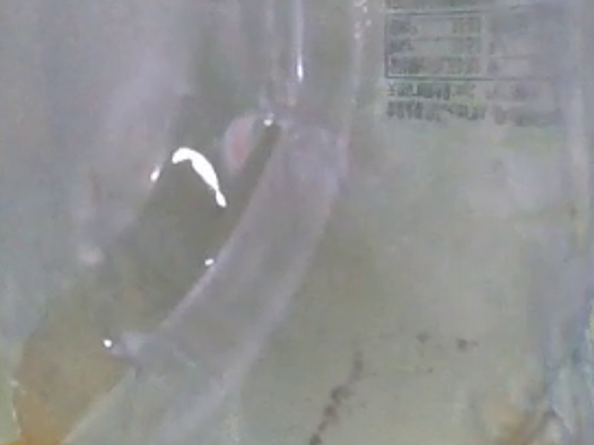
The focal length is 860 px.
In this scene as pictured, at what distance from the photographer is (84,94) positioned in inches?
5.41

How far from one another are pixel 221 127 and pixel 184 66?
0.47 inches

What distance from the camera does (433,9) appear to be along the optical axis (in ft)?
0.493

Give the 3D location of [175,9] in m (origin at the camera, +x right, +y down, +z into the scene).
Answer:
(-0.020, -0.035, 0.140)

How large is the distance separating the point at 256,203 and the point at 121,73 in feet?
0.102

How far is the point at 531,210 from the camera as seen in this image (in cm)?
15.4

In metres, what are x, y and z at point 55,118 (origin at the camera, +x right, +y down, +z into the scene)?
(-0.039, -0.017, 0.136)

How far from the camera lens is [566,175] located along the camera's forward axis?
154 mm

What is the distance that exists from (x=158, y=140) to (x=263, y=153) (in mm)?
17

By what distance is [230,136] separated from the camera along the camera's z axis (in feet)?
0.460

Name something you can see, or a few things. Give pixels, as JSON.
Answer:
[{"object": "crumpled clear plastic bottle", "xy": [298, 188]}]

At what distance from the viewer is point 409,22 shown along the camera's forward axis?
0.149m

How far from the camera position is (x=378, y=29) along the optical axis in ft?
0.482

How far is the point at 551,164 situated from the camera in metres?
0.155
